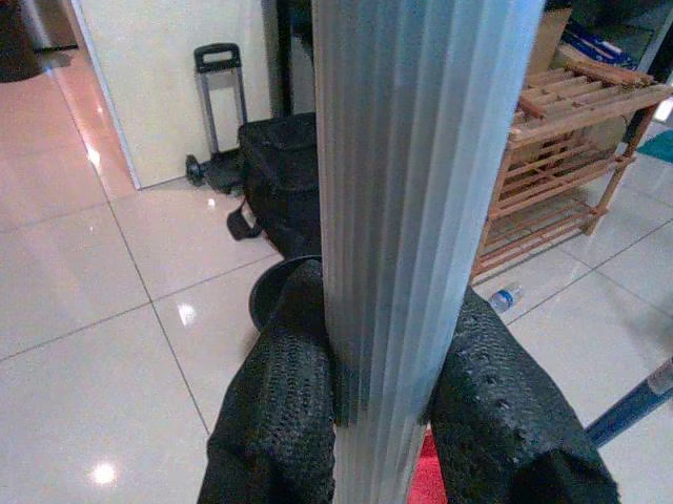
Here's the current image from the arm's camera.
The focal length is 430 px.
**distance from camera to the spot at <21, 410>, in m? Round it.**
0.85 m.

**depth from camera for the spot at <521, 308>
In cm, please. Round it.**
107 cm.

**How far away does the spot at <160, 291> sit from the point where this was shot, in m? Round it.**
1.09 m.

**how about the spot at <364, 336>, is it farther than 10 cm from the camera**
No.

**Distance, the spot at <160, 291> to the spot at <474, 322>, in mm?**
1124 mm.

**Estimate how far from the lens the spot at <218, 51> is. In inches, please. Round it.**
52 in.

